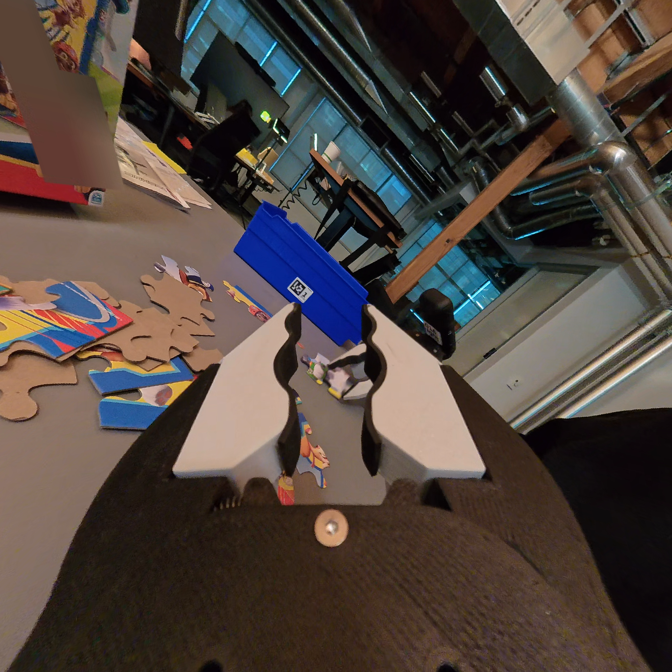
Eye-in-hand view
The estimated distance from the blue bin at 302,269 to the grey table at 54,490 is 43 cm.
Comparing how far the grey table at 54,490 and the spot at 333,35 are from the camera, the farther is the spot at 333,35.
The spot at 270,0 and the spot at 577,94 are 548 cm apart.
The distance between the camera and the blue bin at 302,269 comes out to 50 cm.
Measured from the camera, the closer of the spot at 240,56 and the spot at 577,94 is the spot at 577,94.
The nearer to the camera, of the spot at 439,408 and the spot at 270,0, is the spot at 439,408.
The spot at 410,286 is at a depth of 297 cm.
